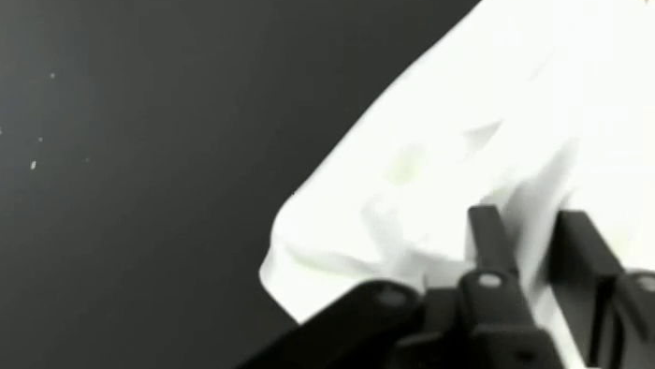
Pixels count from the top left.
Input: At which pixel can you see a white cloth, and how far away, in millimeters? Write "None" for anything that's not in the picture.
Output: <525, 71>, 171 millimetres
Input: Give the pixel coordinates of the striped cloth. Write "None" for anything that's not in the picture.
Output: None
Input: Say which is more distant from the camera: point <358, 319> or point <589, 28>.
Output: point <589, 28>
